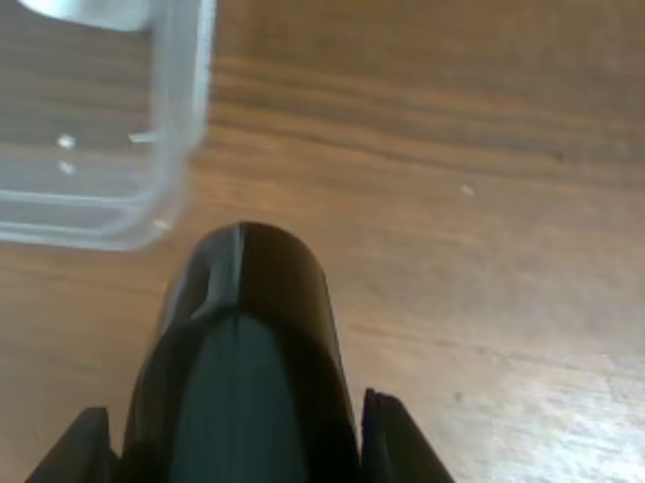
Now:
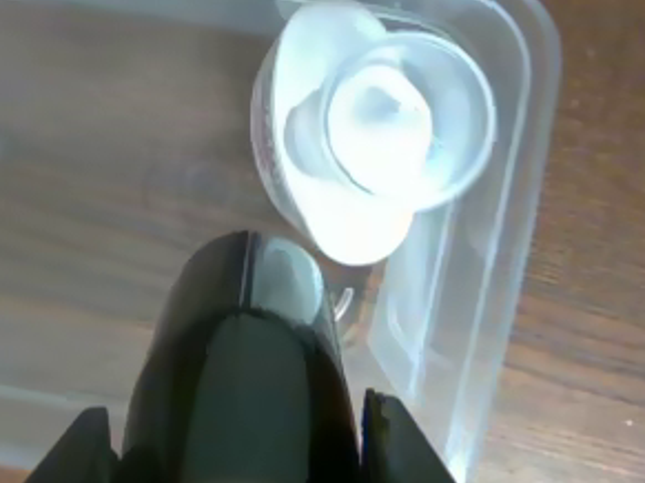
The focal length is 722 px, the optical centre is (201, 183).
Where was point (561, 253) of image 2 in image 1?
[381, 35]
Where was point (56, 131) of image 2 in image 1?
out of view
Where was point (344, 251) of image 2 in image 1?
[43, 6]
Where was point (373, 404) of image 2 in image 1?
on the gripper
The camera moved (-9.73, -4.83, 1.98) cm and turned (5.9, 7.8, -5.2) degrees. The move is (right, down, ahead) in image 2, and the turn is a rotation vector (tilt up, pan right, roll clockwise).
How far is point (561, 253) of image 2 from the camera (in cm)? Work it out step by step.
Match in image 1: (381, 35)
Lens distortion: small
Without the rotation = (381, 35) rotated by (-5.9, -7.8, 5.2) degrees = (286, 126)
Parallax in x = 286 − 561 = -275 px
Pixels from centre = 286 − 201 = 85 px
Depth = (focal length × move right − pixels from centre × move ahead) ÷ parallax = (722 × (-9.73) − 85 × 1.98) ÷ (-275) = (-7025.06 − 168.3) ÷ (-275) = -7193.36 ÷ (-275) = 26.2 cm
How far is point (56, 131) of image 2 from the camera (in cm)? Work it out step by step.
Match in image 1: out of view, so can't triangulate
Estimated depth ≈ 26.8 cm
